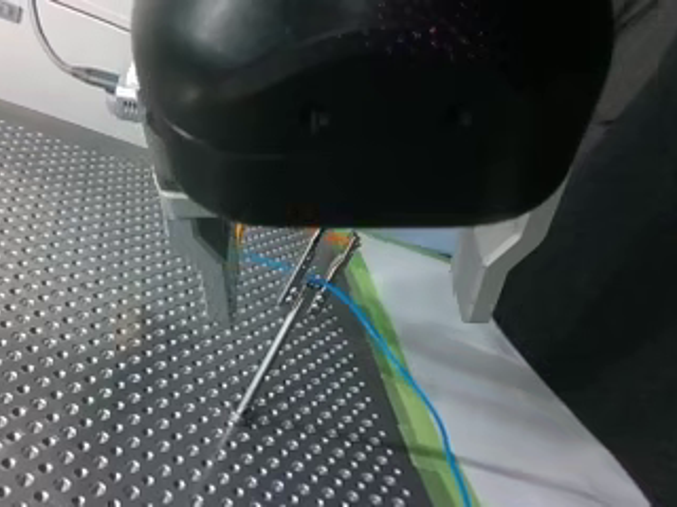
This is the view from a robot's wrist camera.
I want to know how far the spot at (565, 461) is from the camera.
roughly 660 millimetres
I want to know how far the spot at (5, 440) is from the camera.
roughly 361 millimetres
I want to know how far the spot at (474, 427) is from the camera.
roughly 622 millimetres
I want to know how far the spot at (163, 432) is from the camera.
roughly 424 millimetres
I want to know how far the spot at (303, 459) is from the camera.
roughly 467 millimetres
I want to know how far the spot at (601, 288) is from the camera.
roughly 861 millimetres
